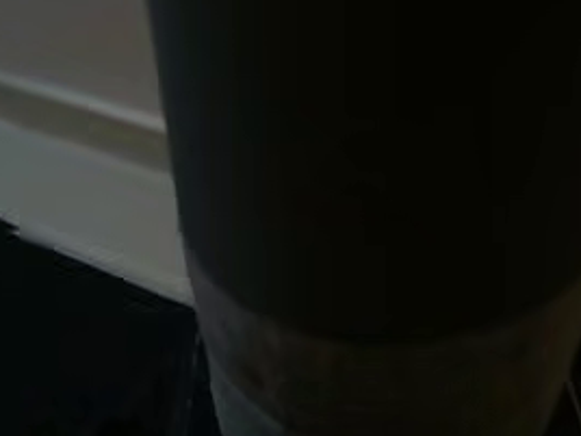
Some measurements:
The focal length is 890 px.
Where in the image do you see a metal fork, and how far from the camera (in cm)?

I can't tell, because I don't see any metal fork.

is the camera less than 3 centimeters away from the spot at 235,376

no

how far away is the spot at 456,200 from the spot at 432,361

1.1 centimeters

